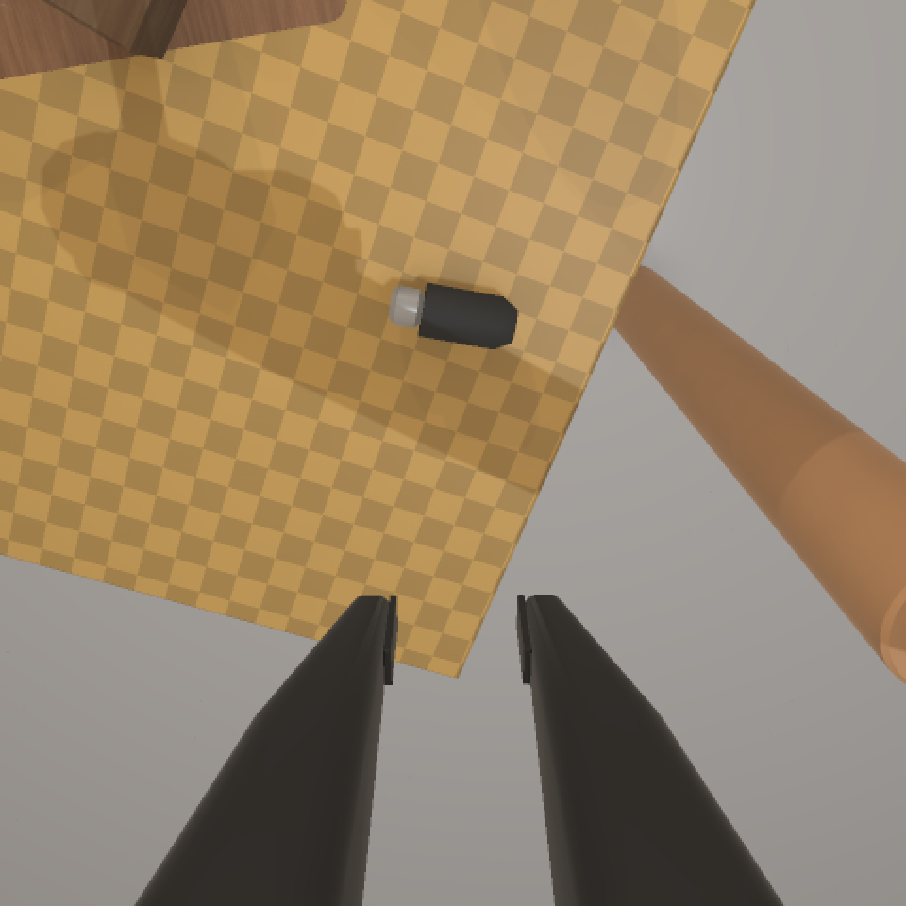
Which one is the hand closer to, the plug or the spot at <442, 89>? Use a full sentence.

For the plug versus the spot at <442, 89>, the item nearer the tool tip is the plug.

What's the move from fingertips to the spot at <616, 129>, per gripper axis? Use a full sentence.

The gripper-frame move from the fingertips to the spot at <616, 129> is 67 mm to the right, 82 mm up and 227 mm forward.

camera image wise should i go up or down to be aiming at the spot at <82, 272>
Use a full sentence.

To face the spot at <82, 272> head-on, the arm should shift in its camera frame up.

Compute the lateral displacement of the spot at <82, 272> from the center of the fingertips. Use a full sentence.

The lateral shift required before the jaws line up with the spot at <82, 272> is 163 mm to the left.

